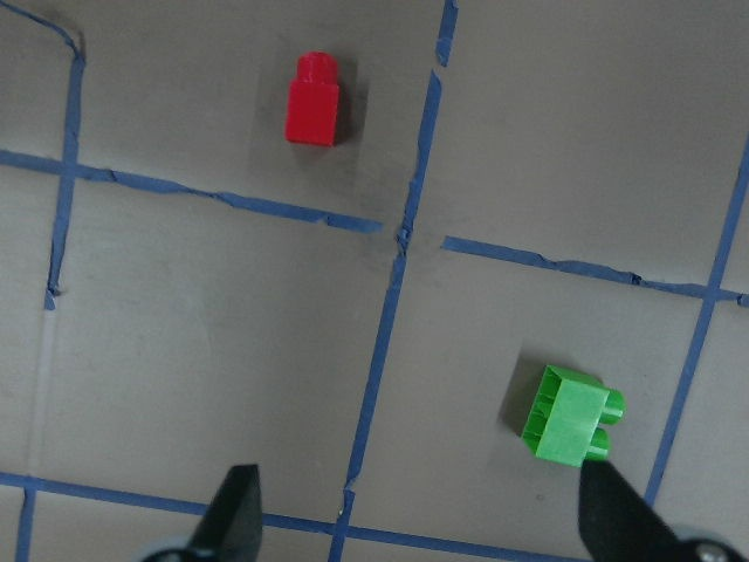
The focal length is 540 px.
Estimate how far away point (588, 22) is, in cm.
37.5
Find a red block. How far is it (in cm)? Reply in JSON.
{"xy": [313, 93], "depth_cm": 34.4}
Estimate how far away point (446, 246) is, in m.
0.397
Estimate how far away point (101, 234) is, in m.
0.384
